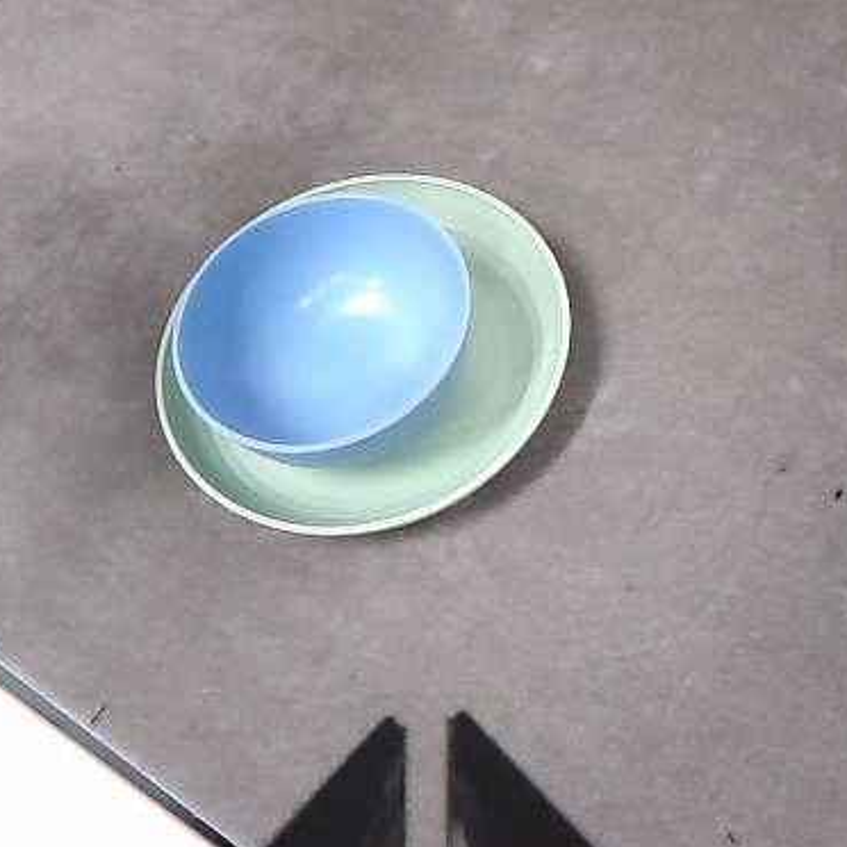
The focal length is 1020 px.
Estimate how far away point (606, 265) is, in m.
0.499
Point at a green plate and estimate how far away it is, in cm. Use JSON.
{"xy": [502, 388], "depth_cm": 47.1}
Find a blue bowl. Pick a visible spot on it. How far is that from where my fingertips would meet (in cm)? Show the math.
Where the fingertips would meet: pixel (429, 751), depth: about 12.3 cm
Blue bowl: pixel (324, 319), depth: about 50.1 cm
Ahead = object depth - fingertip depth = 50.1 - 12.3 = 37.8 cm
Right of the fingertips: about -4.8 cm
Down from the fingertips: about -12.0 cm
Straight-line distance = sqrt(ahead^2 + right^2 + down^2) = sqrt(37.8^2 + (-4.8)^2 + (-12.0)^2) = 39.9 cm
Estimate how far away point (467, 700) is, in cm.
41.8
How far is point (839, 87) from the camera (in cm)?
51.7
